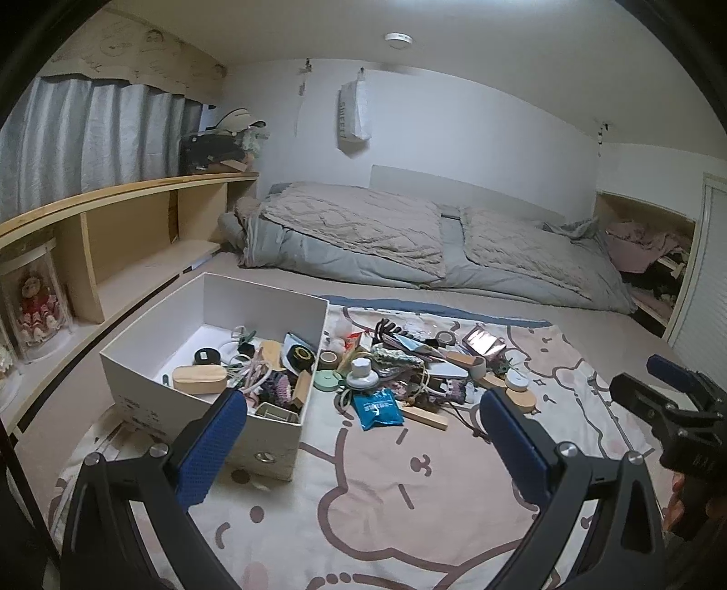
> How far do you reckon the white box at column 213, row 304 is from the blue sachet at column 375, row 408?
Approx. 377 mm
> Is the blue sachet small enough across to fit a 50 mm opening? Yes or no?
No
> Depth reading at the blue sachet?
Approx. 403 mm
